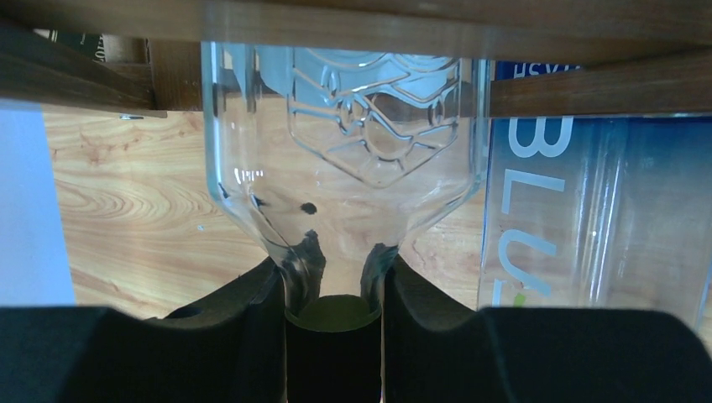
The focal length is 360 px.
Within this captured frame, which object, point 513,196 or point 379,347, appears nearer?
point 379,347

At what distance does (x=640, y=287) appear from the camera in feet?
0.652

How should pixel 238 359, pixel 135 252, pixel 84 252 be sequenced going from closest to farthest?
pixel 238 359
pixel 135 252
pixel 84 252

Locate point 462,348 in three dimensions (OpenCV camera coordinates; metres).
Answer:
(0.013, 0.018, 0.044)

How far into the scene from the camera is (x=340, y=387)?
0.333 feet

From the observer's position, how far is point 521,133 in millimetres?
213

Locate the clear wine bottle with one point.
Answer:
[343,143]

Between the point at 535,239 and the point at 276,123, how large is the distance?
0.611 ft

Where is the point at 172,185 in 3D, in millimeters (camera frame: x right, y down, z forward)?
(-186, -15, 371)

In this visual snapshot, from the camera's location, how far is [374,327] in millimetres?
105

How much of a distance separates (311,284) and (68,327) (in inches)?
2.89

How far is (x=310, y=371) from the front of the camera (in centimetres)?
10.1

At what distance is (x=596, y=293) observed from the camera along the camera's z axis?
20.9cm

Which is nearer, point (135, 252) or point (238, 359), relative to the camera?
point (238, 359)

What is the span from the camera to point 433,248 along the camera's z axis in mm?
251

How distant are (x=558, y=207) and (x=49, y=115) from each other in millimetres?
585

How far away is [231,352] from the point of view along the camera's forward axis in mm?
63

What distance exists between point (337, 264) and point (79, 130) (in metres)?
0.481
